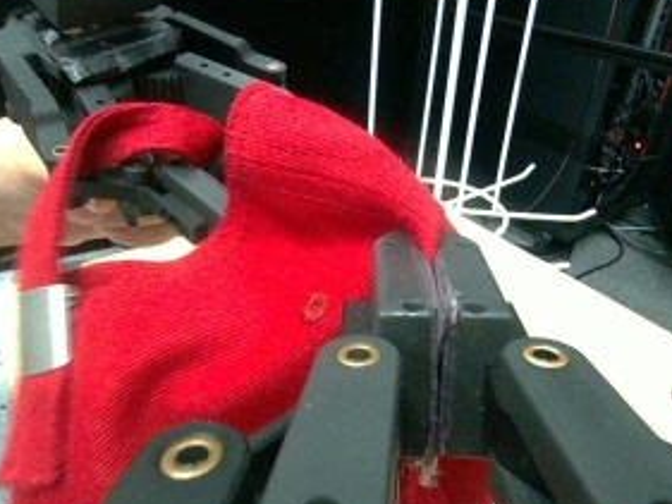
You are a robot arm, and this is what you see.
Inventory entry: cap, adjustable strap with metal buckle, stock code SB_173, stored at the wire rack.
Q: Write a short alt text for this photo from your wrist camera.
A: Robot gripper holding a fabric cap
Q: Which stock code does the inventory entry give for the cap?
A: The inventory entry gives the stock code SB_173.
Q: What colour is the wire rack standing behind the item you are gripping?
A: The wire rack is white.
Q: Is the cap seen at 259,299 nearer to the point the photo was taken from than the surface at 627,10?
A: Yes
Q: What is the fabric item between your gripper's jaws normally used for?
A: It is normally worn on the head, for example to keep the sun off.
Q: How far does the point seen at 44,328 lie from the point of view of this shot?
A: 123 millimetres
